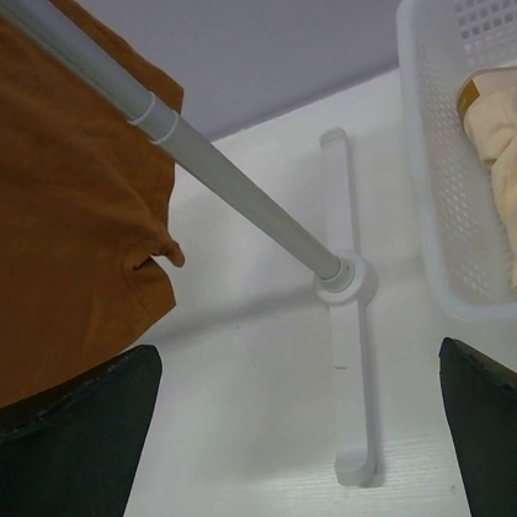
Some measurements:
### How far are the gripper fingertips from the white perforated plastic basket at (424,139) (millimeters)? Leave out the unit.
289

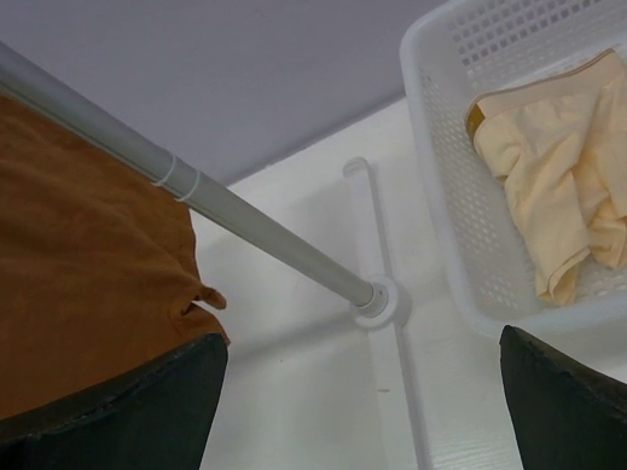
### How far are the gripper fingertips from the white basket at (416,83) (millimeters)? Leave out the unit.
356

